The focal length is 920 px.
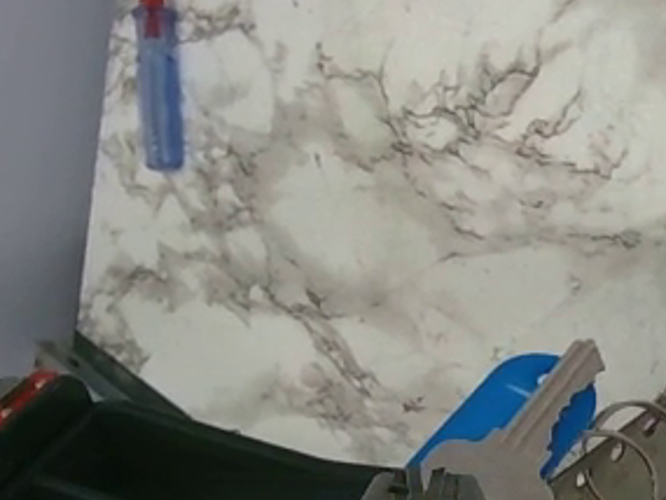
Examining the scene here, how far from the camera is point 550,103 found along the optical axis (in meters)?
0.347

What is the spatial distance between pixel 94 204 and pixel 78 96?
0.093m

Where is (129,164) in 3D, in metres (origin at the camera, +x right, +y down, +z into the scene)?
(-0.130, -0.053, 0.635)

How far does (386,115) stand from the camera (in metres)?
0.425

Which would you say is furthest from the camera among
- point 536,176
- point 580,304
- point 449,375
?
point 449,375

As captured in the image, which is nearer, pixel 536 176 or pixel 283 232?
pixel 536 176

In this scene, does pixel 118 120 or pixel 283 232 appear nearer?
pixel 283 232

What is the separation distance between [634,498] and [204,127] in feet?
1.405

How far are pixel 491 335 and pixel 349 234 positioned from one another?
105mm

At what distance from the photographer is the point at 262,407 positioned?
0.495m

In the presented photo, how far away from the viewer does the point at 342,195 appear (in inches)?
17.65

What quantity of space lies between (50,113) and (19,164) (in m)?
0.043

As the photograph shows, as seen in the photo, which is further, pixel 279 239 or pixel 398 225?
pixel 279 239

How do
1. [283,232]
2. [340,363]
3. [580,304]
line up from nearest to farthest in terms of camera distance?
[580,304] < [340,363] < [283,232]

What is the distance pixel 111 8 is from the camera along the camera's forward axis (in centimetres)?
72.4

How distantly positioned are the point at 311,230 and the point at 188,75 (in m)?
0.161

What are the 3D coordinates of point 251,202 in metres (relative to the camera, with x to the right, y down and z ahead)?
(-0.043, -0.025, 0.515)

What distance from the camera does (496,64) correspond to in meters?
0.372

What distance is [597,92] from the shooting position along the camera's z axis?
1.081 ft

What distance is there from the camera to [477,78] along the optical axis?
379 mm

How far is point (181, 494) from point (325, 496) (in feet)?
0.102

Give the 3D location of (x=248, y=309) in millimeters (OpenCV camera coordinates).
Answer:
(-45, 33, 510)

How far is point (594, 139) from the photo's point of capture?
12.94 inches
